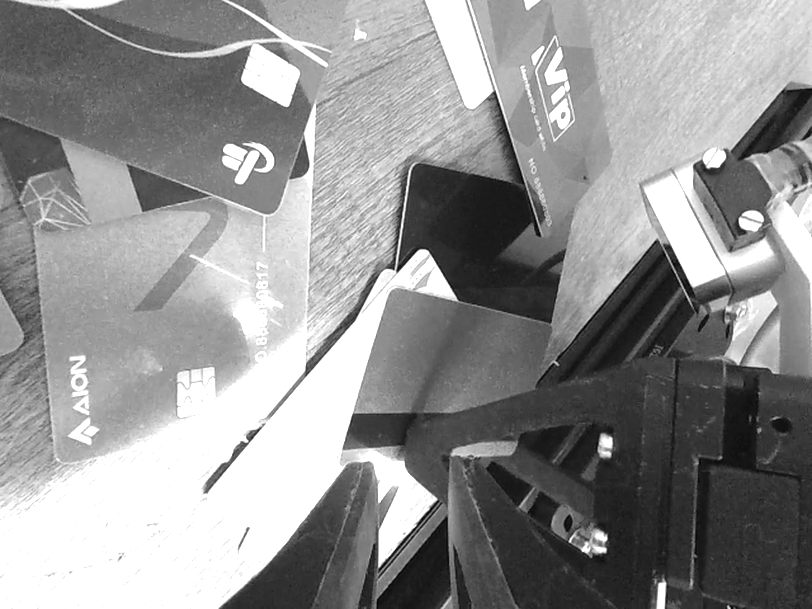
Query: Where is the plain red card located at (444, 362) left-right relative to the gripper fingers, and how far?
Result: right 0.4 in
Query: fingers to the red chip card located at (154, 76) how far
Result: 3.5 in
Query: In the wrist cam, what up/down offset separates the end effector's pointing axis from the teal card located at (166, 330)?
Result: up 0.9 in
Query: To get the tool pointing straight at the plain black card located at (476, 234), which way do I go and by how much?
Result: right 0.8 in, up 1.0 in
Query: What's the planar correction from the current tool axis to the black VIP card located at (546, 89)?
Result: right 1.7 in, up 2.7 in
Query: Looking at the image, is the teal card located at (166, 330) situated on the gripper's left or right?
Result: left
